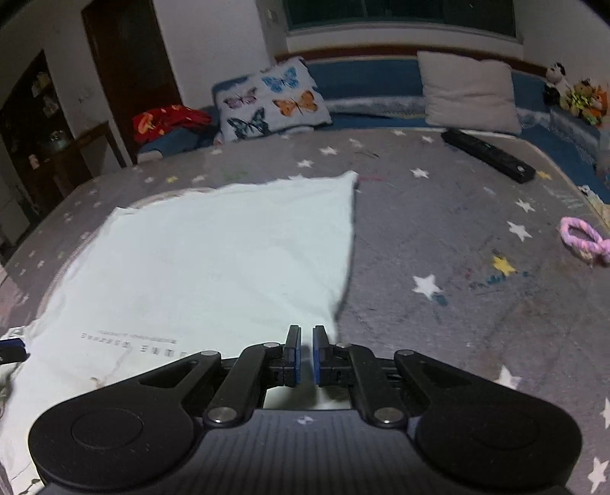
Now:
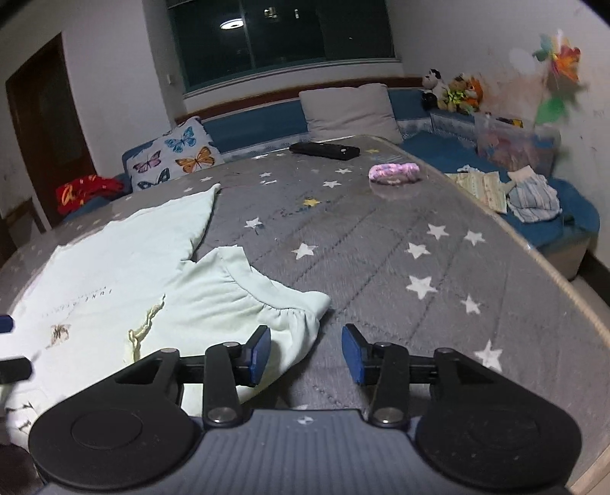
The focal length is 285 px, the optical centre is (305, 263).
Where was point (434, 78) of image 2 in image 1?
[559, 73]
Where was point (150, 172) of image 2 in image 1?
[243, 109]
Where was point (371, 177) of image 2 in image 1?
[566, 240]
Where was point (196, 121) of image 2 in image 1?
[300, 62]
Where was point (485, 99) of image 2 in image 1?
[609, 114]
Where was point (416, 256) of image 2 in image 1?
[606, 422]
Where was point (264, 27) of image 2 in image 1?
out of view
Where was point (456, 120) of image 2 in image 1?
[578, 127]
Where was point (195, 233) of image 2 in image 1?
[334, 286]
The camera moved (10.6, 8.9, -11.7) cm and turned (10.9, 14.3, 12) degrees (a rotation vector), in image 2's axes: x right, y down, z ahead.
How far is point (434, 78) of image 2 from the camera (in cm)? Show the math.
Match in image 1: (559, 73)
Lens distortion: too large to triangulate
Estimated depth ≈ 160.0 cm
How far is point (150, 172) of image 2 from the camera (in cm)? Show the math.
Match in image 1: (243, 109)
Lens distortion: too large to triangulate
Estimated depth ≈ 151.2 cm
